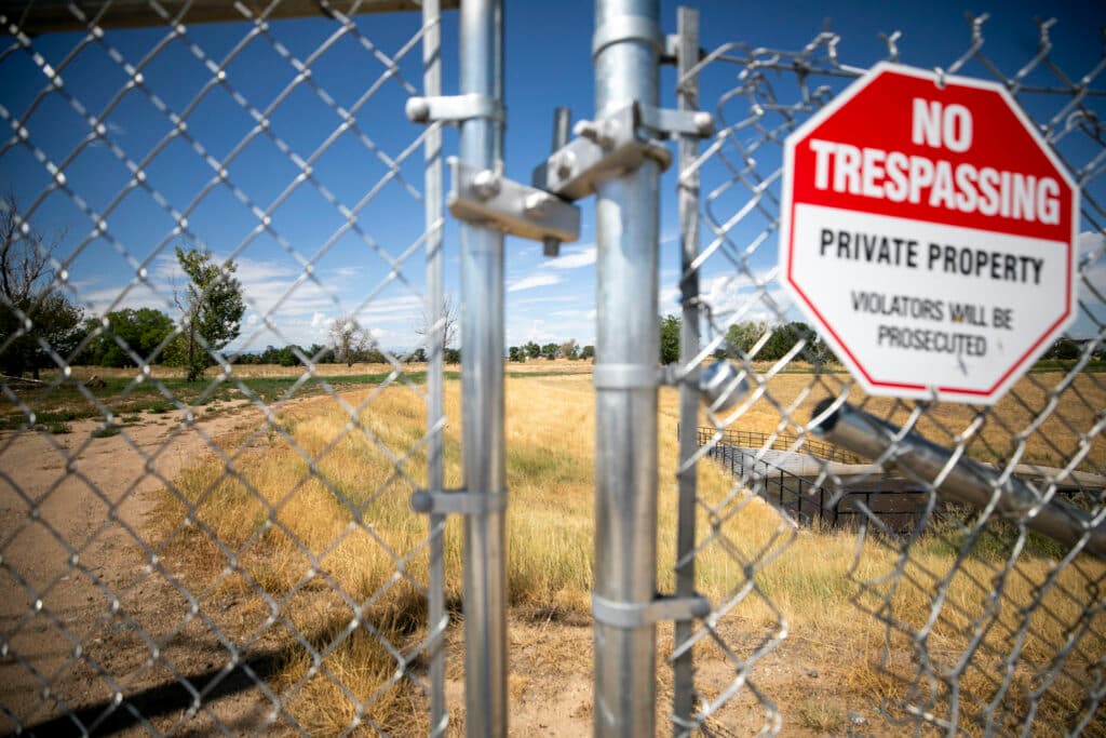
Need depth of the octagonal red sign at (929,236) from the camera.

22.3 inches.

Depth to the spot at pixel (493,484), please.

21.5 inches.

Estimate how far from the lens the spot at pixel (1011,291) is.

23.3 inches.

